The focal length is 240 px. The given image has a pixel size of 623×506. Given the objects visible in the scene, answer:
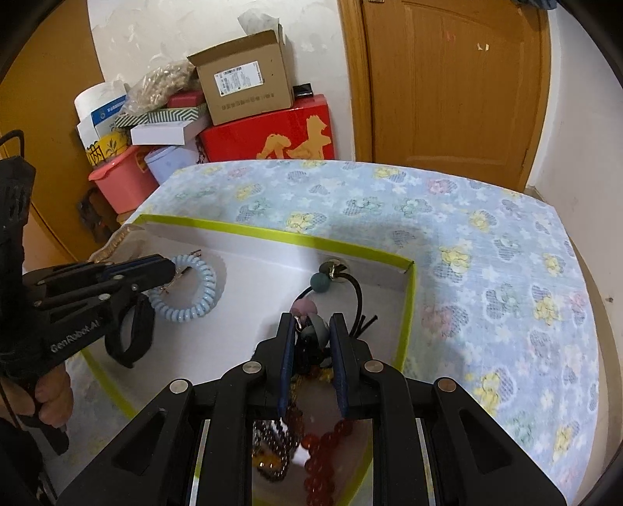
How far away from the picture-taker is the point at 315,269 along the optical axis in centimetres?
16.6

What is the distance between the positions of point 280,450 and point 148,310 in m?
0.143

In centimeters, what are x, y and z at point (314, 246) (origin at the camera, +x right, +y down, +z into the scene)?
(0.3, -0.9, 15.4)

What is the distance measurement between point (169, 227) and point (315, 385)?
19.8 cm

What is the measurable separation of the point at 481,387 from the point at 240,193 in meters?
0.286

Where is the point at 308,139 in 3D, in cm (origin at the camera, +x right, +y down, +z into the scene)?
(-0.7, -36.2, 65.0)

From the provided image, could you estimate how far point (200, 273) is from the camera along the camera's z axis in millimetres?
176

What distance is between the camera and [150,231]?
228 millimetres

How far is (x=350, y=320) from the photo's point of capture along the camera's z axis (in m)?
0.144

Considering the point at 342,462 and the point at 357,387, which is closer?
the point at 357,387

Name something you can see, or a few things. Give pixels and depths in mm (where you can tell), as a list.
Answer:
- pink bin (117,179): 558 mm
- beaded hair tie (312,331)
- light blue spiral hair tie (195,292)

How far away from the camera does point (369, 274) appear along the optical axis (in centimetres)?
14.8

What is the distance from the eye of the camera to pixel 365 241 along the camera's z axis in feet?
0.609

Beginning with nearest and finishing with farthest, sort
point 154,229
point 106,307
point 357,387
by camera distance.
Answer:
point 357,387, point 106,307, point 154,229

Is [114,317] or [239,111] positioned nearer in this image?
[114,317]

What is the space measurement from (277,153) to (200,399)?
72.8 cm

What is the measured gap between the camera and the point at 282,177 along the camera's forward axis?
0.873 feet

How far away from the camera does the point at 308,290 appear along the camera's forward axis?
158 millimetres
